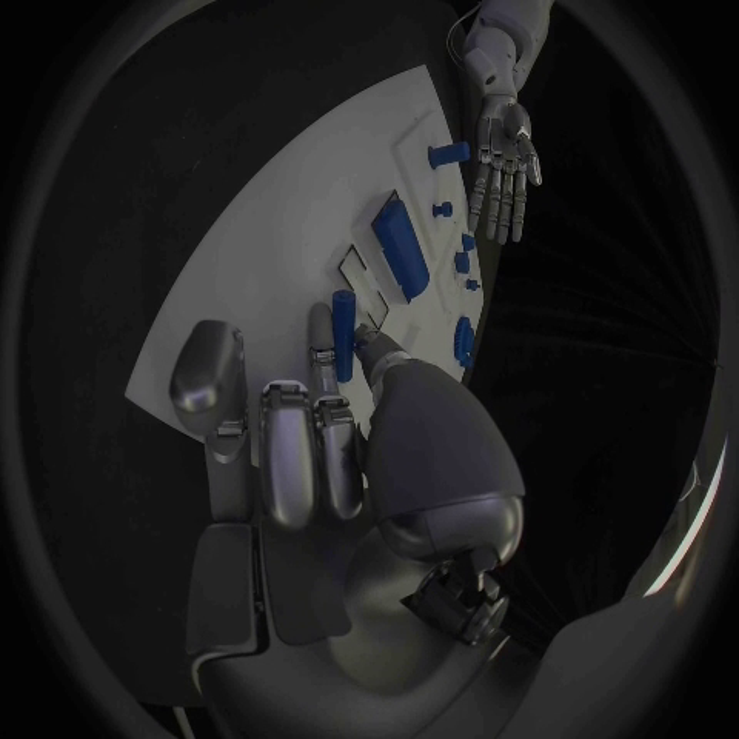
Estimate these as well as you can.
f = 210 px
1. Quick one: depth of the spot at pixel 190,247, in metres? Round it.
The depth is 0.07 m.
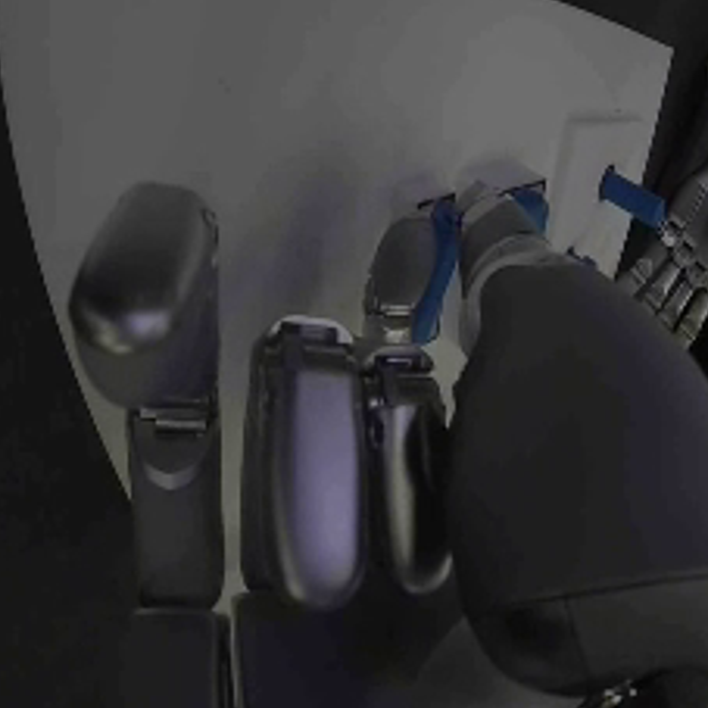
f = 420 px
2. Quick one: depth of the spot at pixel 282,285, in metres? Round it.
The depth is 0.14 m.
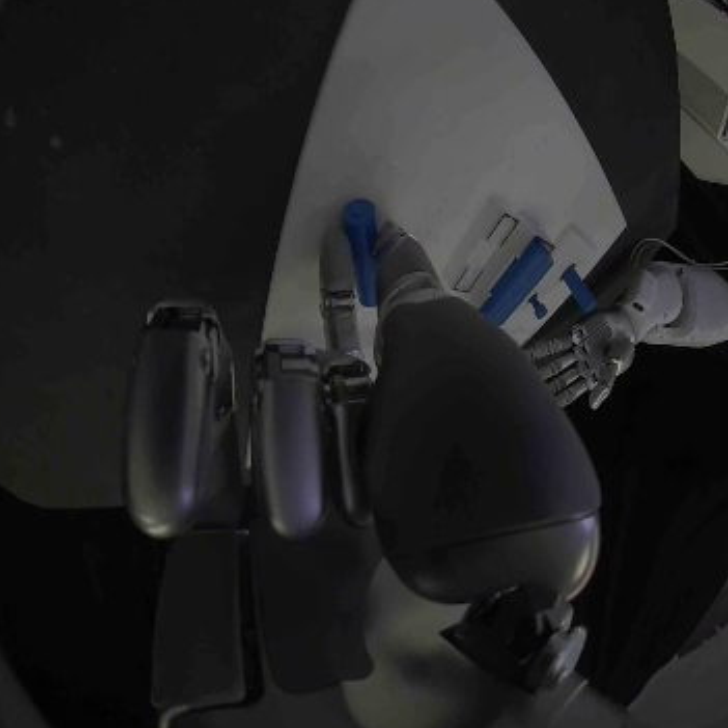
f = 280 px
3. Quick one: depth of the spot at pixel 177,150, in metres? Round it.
The depth is 0.08 m.
